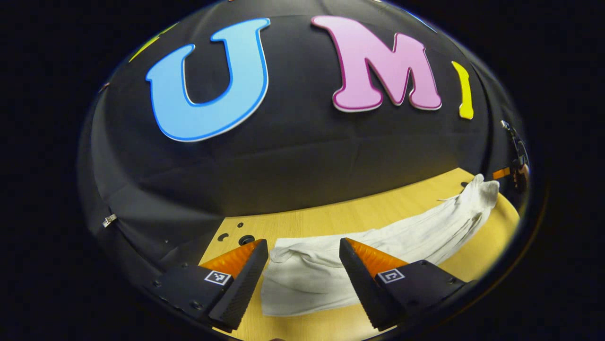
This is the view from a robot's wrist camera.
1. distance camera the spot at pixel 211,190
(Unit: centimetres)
Approximately 37.2 centimetres
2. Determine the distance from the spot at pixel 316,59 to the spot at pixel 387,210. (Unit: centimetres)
Approximately 46.1 centimetres
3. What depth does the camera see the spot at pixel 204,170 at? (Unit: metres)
Approximately 0.325 metres
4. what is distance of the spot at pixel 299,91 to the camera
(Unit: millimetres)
Approximately 244 millimetres
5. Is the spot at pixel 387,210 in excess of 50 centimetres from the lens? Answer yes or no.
No
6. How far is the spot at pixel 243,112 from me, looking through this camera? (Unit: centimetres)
Approximately 25.3 centimetres
